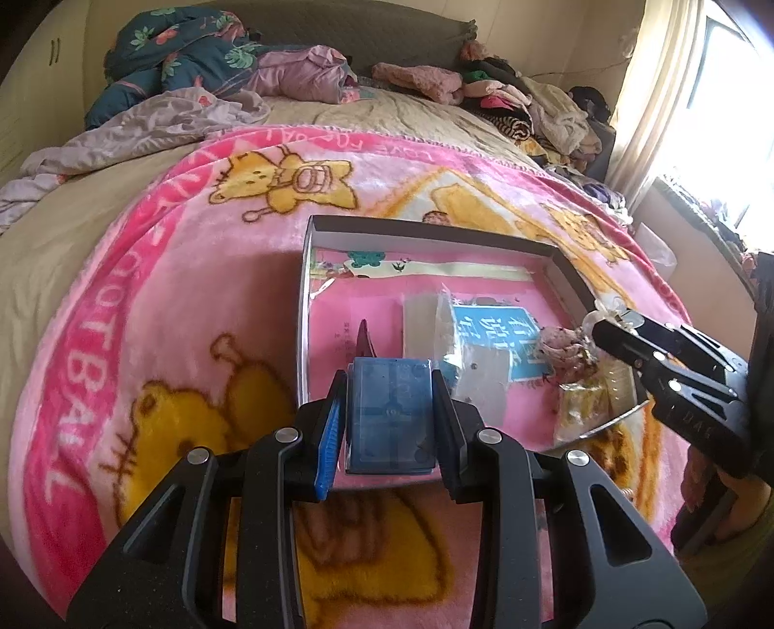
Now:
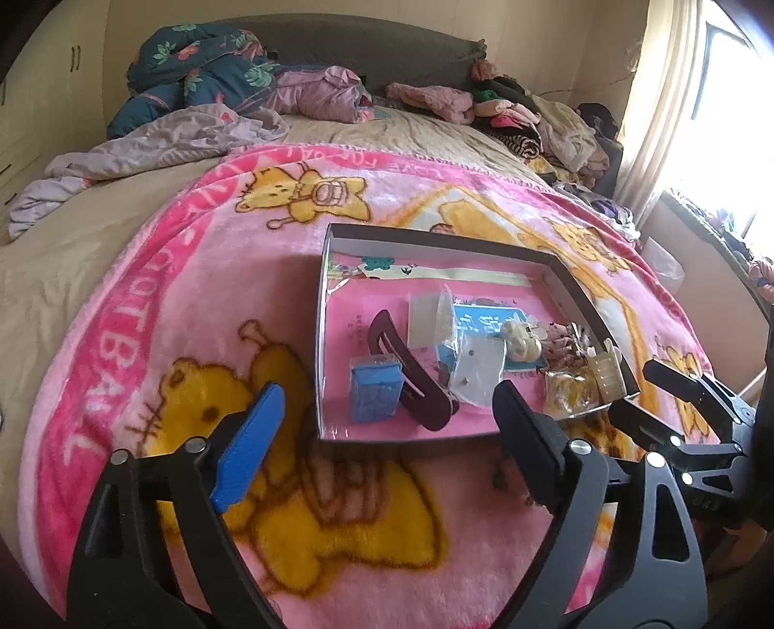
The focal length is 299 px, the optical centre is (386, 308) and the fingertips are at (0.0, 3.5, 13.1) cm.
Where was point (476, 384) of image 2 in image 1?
[481, 403]
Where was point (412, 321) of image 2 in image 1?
[407, 327]
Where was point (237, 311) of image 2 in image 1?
[210, 322]
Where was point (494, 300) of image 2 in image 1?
[495, 299]
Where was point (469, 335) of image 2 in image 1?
[471, 344]
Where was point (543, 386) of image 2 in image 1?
[555, 398]
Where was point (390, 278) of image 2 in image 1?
[380, 277]
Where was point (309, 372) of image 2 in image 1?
[291, 394]
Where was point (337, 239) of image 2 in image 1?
[320, 233]
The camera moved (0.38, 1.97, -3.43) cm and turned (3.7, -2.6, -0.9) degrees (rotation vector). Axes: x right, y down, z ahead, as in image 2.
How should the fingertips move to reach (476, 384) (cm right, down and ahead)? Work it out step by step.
In image 1: (481, 403)
Lens distortion: small
Without the rotation = (481, 403) rotated by (-3.7, 2.6, 0.9) degrees = (497, 428)
Shift in y = 428 - 384 = 44 px
Pixels from centre = 428 - 308 = 120 px
Depth = (focal length · move down - pixels from centre · move ahead) / shift = (299 · 1.97 - 120 · (-3.43)) / 44 = (589.03 - (-411.6)) / 44 = 1000.63 / 44 = 22.7 cm
Right of the camera ≈ 7.3 cm
Down from the camera ≈ 6.1 cm
Offset = (right, down, depth) - fingertips = (7.3, 6.1, 22.7) - (0.0, 3.5, 13.1) = (7.3, 2.6, 9.6) cm
Between the fingers? no
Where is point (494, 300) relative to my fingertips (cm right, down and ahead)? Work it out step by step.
In image 1: (495, 299)
Lens distortion: small
Without the rotation = (495, 299) rotated by (-3.7, 2.6, 0.9) degrees = (511, 320)
Shift in y = 320 - 300 = 20 px
Pixels from centre = 320 - 308 = 12 px
Depth = (focal length · move down - pixels from centre · move ahead) / shift = (299 · 1.97 - 12 · (-3.43)) / 20 = (589.03 - (-41.16)) / 20 = 630.19 / 20 = 31.5 cm
Right of the camera ≈ 11.9 cm
Down from the camera ≈ -0.9 cm
Offset = (right, down, depth) - fingertips = (11.9, -0.9, 31.5) - (0.0, 3.5, 13.1) = (11.9, -4.4, 18.4) cm
Between the fingers? no
